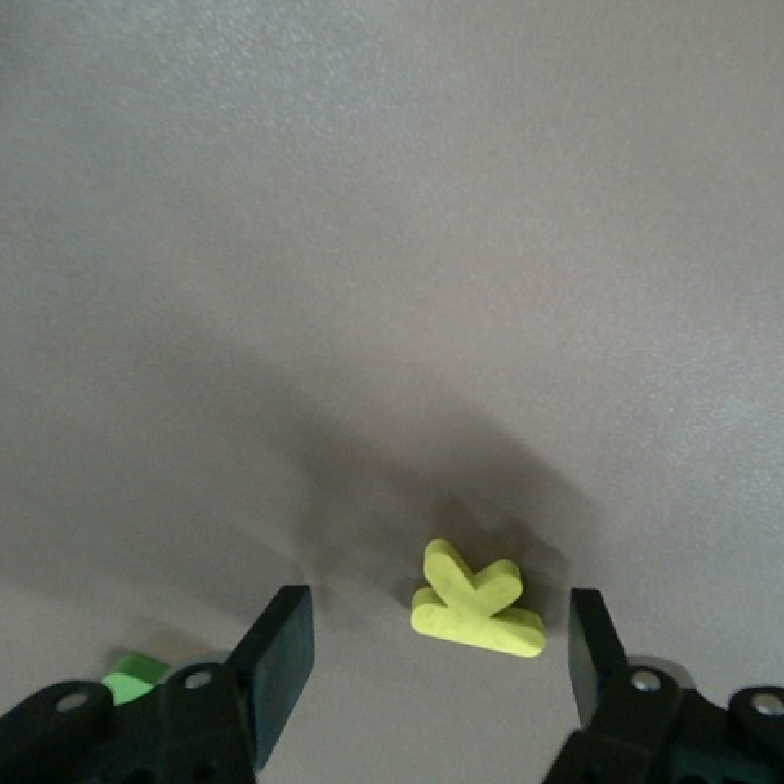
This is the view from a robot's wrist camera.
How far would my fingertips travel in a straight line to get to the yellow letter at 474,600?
22 mm

